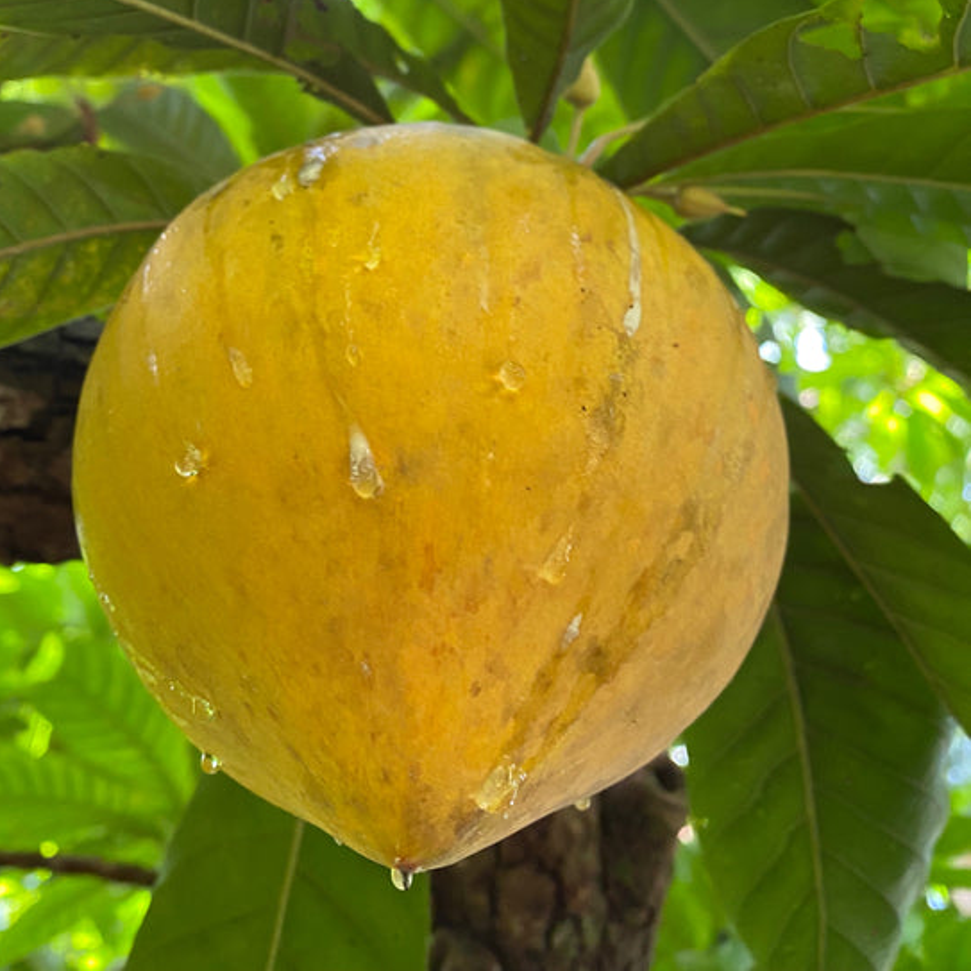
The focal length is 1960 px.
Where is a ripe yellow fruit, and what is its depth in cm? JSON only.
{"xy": [430, 483], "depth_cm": 27.1}
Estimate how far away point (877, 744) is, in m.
0.397
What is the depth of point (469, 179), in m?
0.301
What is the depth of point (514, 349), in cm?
27.8
